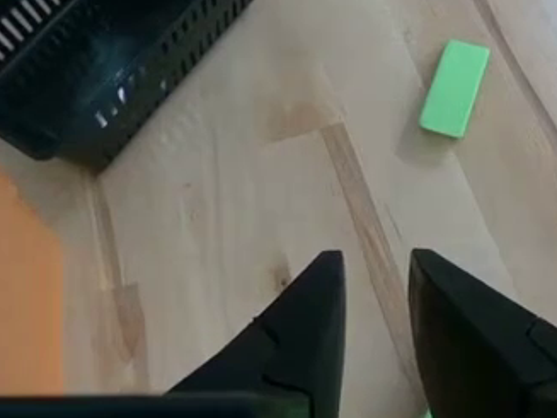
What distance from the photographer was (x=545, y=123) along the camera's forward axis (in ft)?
0.826

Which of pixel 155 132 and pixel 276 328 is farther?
pixel 155 132

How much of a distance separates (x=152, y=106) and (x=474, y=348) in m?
0.228

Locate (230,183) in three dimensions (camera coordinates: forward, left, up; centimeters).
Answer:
(26.2, 2.1, 1.2)

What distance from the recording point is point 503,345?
2.67 inches

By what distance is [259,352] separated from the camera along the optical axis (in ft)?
0.226

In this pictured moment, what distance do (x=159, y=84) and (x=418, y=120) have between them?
0.124 meters

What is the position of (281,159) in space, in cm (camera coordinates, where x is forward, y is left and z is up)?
(26.3, -0.2, 2.3)

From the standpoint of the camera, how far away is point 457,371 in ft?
0.274

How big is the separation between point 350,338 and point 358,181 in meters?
0.070

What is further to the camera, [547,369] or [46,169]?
[46,169]

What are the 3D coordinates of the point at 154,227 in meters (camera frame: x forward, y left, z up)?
(0.259, 0.055, -0.008)

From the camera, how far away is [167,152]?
10.73 inches

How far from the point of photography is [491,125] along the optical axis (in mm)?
255

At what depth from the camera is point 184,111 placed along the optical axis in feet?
0.920

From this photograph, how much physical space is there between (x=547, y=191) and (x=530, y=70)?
6.5 cm

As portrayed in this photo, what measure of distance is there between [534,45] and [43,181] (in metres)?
0.250

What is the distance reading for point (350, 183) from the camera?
25.4 cm

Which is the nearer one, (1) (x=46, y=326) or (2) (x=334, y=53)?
(1) (x=46, y=326)

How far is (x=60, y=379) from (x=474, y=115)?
0.215 metres

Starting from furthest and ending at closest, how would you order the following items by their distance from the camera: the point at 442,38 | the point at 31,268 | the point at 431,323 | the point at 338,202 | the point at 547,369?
the point at 442,38
the point at 338,202
the point at 31,268
the point at 431,323
the point at 547,369

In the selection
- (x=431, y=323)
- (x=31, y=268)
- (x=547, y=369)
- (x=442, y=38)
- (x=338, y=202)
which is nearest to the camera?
(x=547, y=369)

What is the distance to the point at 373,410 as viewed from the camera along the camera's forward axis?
0.712ft
